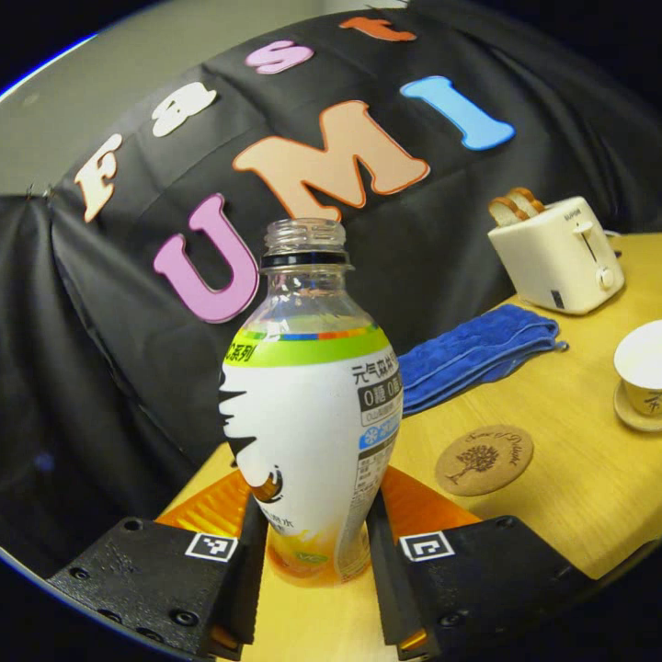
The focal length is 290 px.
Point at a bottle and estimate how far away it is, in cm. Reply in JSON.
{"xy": [313, 398], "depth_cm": 7.1}
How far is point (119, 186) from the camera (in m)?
0.637
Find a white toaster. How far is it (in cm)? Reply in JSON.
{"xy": [553, 249], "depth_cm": 26.7}
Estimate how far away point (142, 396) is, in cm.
65.6
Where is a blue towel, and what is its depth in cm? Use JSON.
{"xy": [485, 348], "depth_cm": 32.6}
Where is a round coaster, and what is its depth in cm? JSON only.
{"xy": [485, 461], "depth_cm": 19.1}
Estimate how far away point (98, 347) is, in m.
0.630
